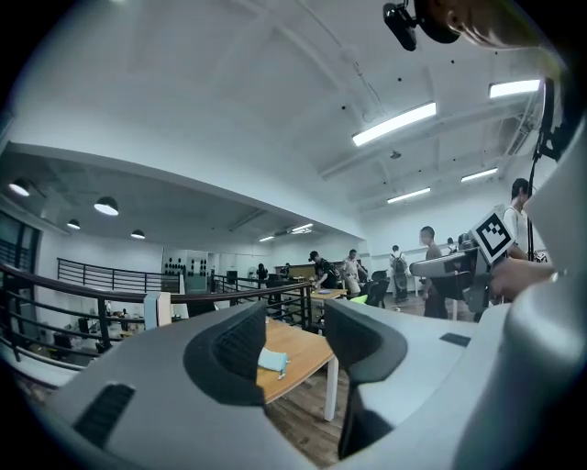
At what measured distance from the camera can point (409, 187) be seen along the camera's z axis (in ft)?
10.79

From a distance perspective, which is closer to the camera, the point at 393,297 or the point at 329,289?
the point at 329,289

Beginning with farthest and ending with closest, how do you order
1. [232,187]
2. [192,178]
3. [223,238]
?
[223,238] → [232,187] → [192,178]

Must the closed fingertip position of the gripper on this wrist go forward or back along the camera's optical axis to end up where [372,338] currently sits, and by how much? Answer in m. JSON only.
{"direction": "back", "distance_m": 0.058}

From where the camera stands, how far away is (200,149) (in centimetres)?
126.8

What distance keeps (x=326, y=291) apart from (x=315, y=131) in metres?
3.00

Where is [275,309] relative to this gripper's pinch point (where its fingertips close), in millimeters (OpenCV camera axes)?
(-450, 1731, 2871)

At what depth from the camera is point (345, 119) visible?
193.0 centimetres

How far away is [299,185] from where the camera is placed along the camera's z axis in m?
2.55

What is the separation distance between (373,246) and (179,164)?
5.46 metres

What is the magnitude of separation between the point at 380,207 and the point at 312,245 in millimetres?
3086

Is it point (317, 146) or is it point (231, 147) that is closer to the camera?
point (231, 147)

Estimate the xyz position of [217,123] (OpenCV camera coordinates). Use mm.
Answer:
(-1057, -1520, 1464)

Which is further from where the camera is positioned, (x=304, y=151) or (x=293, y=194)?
(x=304, y=151)

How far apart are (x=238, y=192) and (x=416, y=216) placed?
17.125 ft

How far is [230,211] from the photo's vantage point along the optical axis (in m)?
4.63

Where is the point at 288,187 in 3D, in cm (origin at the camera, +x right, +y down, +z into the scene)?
(-10.4, -78.6, 230.0)

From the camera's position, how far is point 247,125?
1.85 m

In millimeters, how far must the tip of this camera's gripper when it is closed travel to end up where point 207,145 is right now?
1968

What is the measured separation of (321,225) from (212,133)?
98.19 inches

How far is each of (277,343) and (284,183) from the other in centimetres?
216.8

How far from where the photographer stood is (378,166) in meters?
2.94

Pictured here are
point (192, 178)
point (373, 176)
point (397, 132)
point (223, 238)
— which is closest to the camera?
point (192, 178)

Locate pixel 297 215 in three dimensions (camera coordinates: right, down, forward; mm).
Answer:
(53, -312, 2336)

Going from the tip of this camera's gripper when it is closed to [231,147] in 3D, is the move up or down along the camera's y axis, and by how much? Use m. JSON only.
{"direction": "up", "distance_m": 1.214}

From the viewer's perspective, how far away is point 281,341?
0.77 metres

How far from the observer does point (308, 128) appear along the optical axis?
213.7 cm
